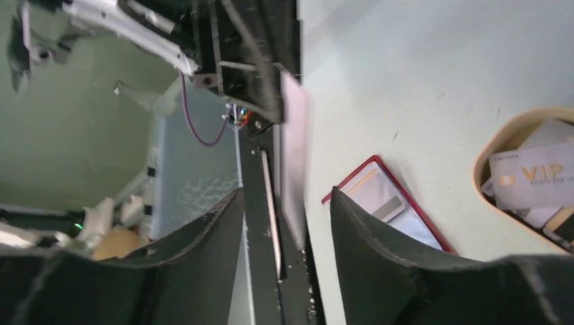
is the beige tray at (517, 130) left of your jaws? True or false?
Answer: False.
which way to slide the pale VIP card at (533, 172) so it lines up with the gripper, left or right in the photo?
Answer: Left.
